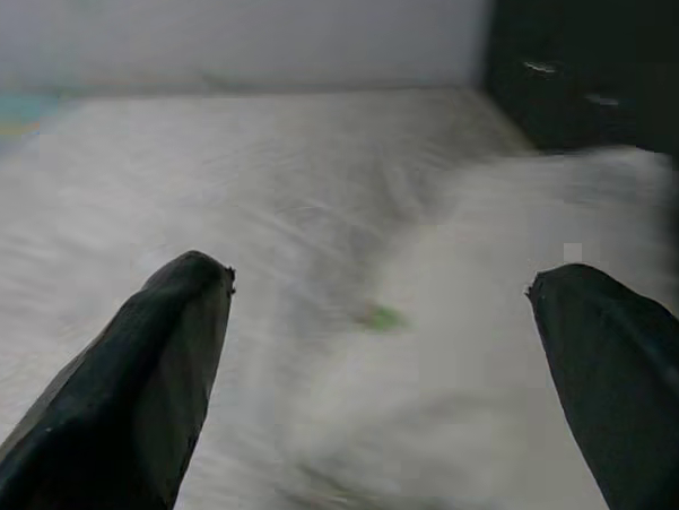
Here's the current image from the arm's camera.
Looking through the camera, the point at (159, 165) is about 0.969 m away.
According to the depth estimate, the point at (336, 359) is 0.421 m from the camera.
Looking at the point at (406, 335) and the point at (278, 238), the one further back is the point at (278, 238).
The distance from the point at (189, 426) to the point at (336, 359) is 0.349 m.
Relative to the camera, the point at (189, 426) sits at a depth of 0.080 m.
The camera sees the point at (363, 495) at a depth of 0.328 m.
